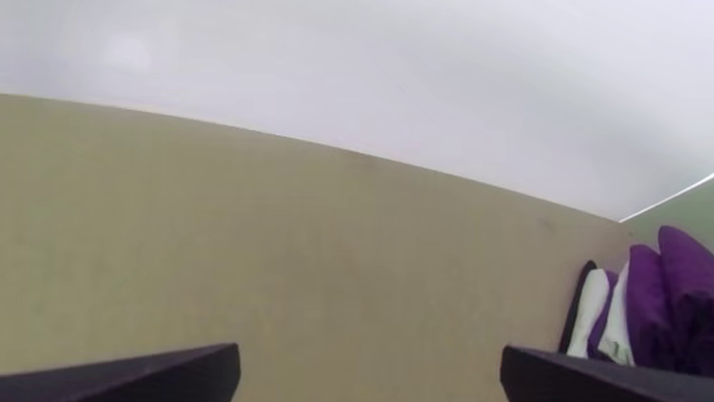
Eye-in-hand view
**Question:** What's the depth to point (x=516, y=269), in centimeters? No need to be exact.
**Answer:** About 53 cm from the camera.

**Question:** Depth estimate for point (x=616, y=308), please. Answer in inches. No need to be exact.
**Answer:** I'd say 19 in.

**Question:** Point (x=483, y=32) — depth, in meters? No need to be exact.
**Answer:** Roughly 0.48 m from the viewpoint.

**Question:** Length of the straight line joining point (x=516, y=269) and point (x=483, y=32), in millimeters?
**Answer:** I get 293 mm.

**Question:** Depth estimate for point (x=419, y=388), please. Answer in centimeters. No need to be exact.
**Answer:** Estimated at 39 cm.

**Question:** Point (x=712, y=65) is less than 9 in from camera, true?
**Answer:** no

